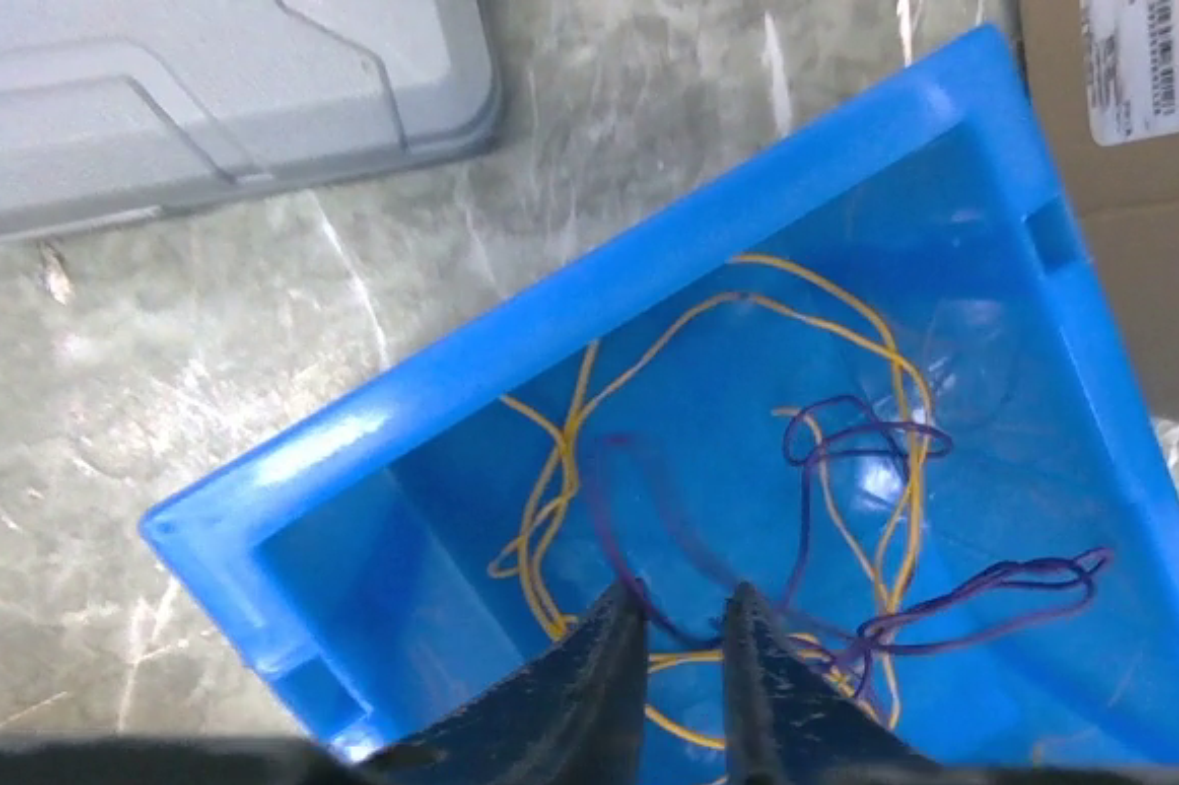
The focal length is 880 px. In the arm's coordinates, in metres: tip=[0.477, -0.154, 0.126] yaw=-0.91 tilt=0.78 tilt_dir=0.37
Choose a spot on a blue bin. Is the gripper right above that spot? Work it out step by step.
Blue bin: pixel (333, 538)
Going straight down, the gripper lands at: (601, 499)
Offset right in the picture ≈ -0.060 m
Offset up in the picture ≈ 0.006 m, after correcting for the viewing angle (in raw pixels, the point is below the landing spot)
Picture right, in the arm's axes = (cos(yaw), sin(yaw)) = (cos(-0.91), sin(-0.91)) = (0.614, -0.790)
Picture up, in the arm's axes = (-sin(yaw), cos(yaw)) = (0.790, 0.614)
Move = offset right × picture right + offset up × picture up = -0.060 × (0.614, -0.790) + 0.006 × (0.790, 0.614) = (-0.032, 0.051) m
New position = tip + move = (0.477, -0.154) + (-0.032, 0.051) = (0.445, -0.103) m
Length of the move = √((-0.032)² + 0.051²) = 0.060 m
Lined up (within 0.02 m)? 0.060 ≥ 0.02, so no
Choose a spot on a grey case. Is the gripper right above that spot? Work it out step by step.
Grey case: pixel (63, 112)
Going straight down, the gripper lands at: (601, 499)
Offset right in the picture ≈ -0.108 m
Offset up in the picture ≈ 0.085 m
Picture right, in the arm's axes = (cos(yaw), sin(yaw)) = (cos(-0.91), sin(-0.91)) = (0.614, -0.790)
Picture up, in the arm's axes = (-sin(yaw), cos(yaw)) = (0.790, 0.614)
Move = offset right × picture right + offset up × picture up = -0.108 × (0.614, -0.790) + 0.085 × (0.790, 0.614) = (0.001, 0.138) m
New position = tip + move = (0.477, -0.154) + (0.001, 0.138) = (0.478, -0.016) m
Length of the move = √(0.001² + 0.138²) = 0.138 m
Lined up (within 0.02 m)? 0.138 ≥ 0.02, so no
